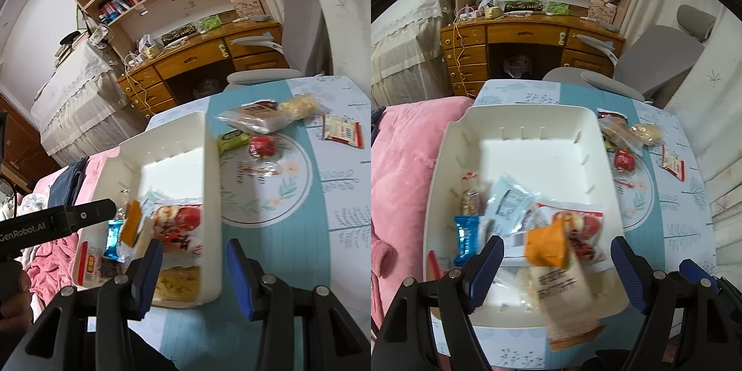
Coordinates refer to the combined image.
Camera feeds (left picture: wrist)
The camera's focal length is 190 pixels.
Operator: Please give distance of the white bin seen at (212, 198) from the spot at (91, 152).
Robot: 183.4 cm
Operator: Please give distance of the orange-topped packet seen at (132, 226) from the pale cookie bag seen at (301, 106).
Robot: 35.3 cm
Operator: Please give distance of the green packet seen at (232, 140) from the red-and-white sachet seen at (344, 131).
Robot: 22.1 cm
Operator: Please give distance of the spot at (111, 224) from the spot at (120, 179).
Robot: 12.8 cm
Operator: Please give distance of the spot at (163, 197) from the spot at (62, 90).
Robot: 176.1 cm
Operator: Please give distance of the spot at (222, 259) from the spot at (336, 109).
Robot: 38.1 cm
